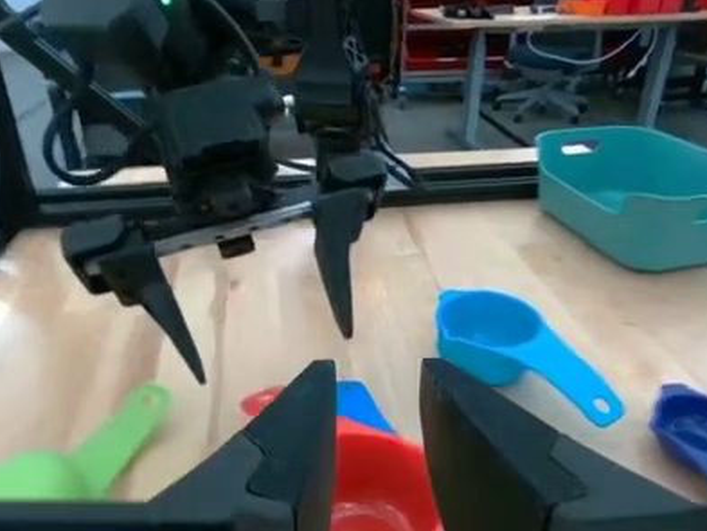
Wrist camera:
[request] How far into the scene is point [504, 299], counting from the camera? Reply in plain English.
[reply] Point [504, 299] sits 0.416 m from the camera.
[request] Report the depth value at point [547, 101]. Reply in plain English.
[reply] The z-distance from the camera to point [547, 101] is 3.839 m.
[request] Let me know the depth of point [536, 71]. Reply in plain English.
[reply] From the viewpoint of this photo, point [536, 71] is 3.671 m away.
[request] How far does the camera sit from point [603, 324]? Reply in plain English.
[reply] Judging by eye, point [603, 324] is 0.458 m from the camera.
